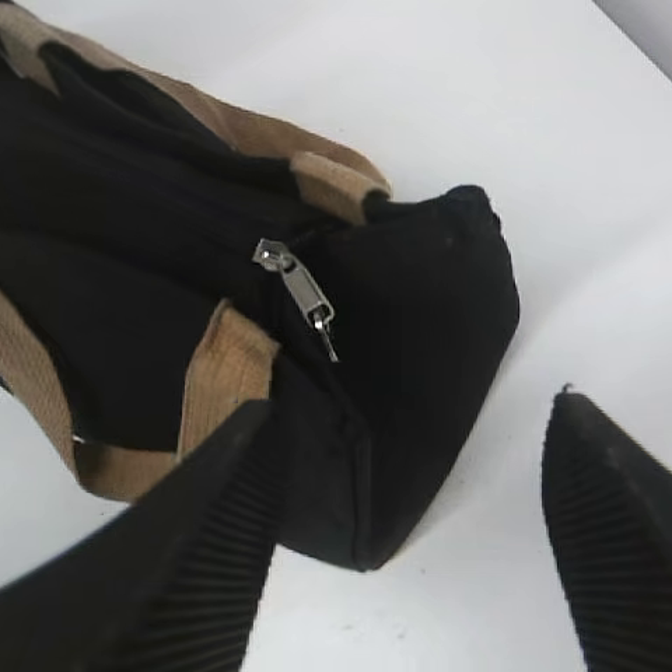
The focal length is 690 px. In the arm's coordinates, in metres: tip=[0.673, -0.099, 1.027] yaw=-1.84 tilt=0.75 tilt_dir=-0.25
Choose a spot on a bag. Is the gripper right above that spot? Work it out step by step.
Bag: pixel (185, 258)
Spot straight below the gripper: (416, 507)
Gap right in the image: about -0.104 m
Gap up in the image: about 0.109 m
Image right, in the arm's axes = (cos(yaw), sin(yaw)) = (cos(-1.84), sin(-1.84)) = (-0.266, -0.964)
Image up, in the arm's axes = (-sin(yaw), cos(yaw)) = (0.964, -0.266)
Move = gap right * image right + gap up * image up = -0.104 * (-0.266, -0.964) + 0.109 * (0.964, -0.266) = (0.133, 0.071) m
Target = tip + move = (0.673, -0.099) + (0.133, 0.071) = (0.806, -0.028) m
Distance to move = sqrt(0.133^2 + 0.071^2) = 0.151 m
Lined up (within 0.02 m)? 0.151 >= 0.02, so no
